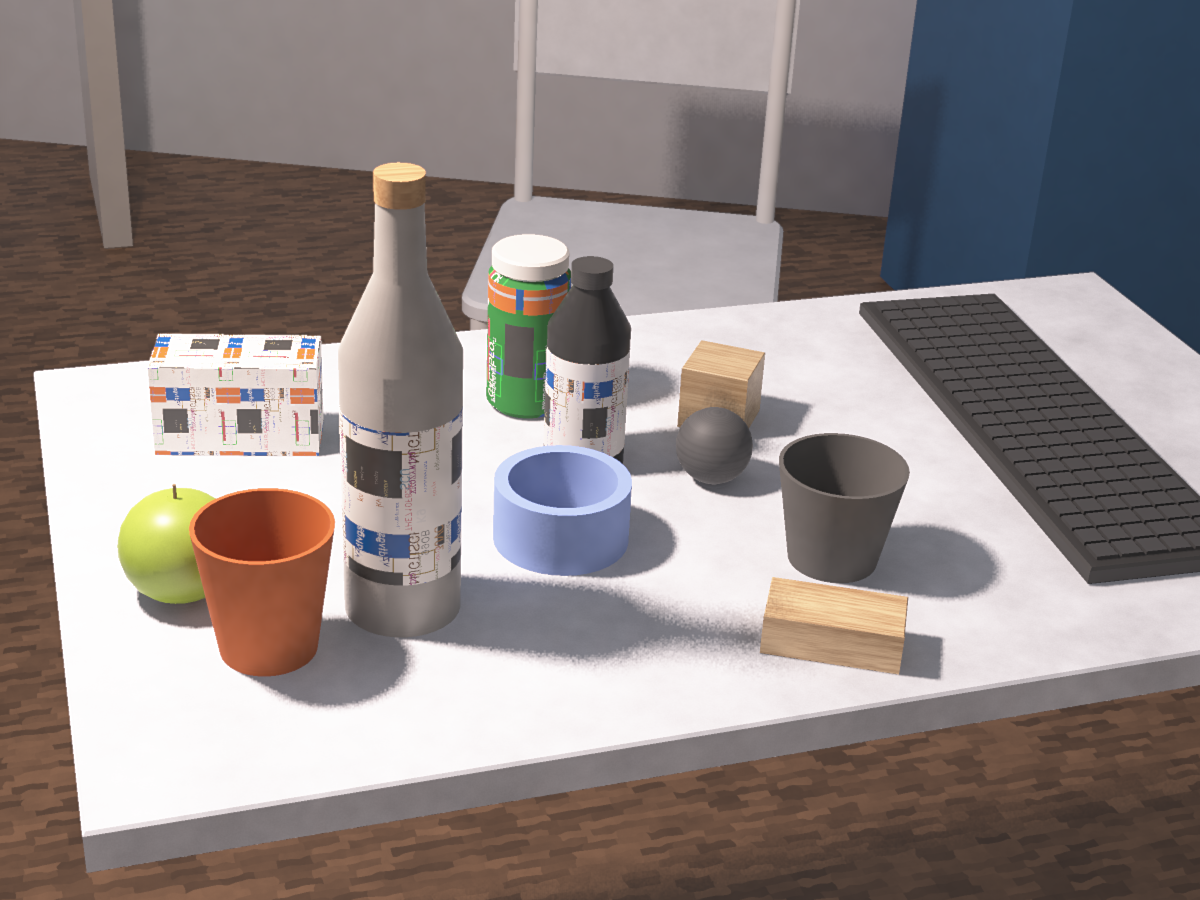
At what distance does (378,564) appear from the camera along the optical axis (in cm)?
115.4

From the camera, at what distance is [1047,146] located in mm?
3147

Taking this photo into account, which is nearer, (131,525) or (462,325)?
(131,525)

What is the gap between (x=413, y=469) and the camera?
1.12 meters

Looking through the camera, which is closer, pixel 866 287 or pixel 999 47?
pixel 999 47

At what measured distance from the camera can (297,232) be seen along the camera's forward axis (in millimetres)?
3891

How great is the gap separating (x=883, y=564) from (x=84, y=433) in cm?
60.1

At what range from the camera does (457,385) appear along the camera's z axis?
1.12 m

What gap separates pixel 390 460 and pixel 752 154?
3.08 metres

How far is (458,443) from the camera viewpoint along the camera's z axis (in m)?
1.14

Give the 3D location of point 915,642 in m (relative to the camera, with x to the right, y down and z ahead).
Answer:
(0.206, 0.125, 1.202)

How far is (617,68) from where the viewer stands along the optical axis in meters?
2.77

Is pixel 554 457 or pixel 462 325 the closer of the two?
pixel 554 457

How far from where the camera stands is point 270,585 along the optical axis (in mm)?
1093

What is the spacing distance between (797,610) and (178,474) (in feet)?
1.55

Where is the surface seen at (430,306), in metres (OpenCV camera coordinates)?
(-0.100, -0.085, 1.093)

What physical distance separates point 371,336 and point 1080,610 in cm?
51.5
